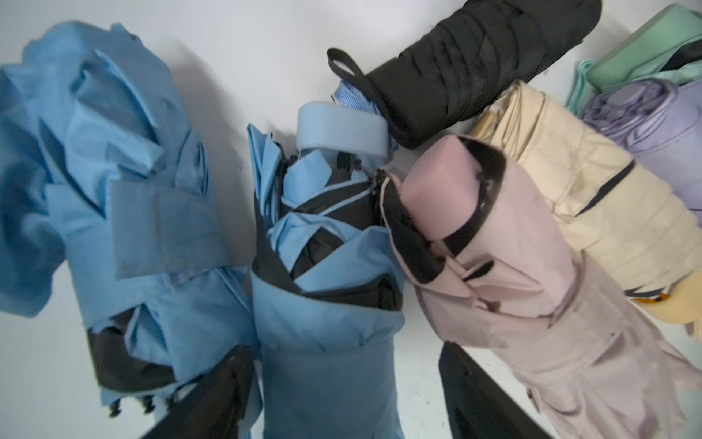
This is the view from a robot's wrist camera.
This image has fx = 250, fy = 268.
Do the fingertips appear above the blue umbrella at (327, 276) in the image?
No.
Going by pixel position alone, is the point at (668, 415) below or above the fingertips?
In the image, the point at (668, 415) is below the fingertips.
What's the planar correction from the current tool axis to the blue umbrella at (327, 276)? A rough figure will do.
It's 1 centimetre left and 3 centimetres up in the gripper's frame.
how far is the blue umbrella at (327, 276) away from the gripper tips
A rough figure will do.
I'd put it at 3 centimetres.
